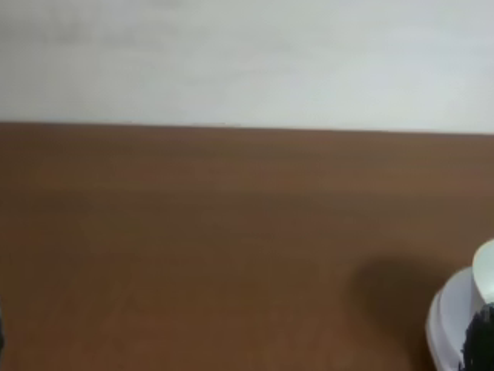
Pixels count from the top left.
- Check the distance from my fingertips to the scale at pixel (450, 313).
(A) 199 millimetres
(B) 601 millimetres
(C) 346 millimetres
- (C)
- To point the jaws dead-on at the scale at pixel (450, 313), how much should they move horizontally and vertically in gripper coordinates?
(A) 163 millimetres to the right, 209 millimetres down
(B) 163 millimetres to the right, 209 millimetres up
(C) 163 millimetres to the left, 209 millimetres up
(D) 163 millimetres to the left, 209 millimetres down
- (A)
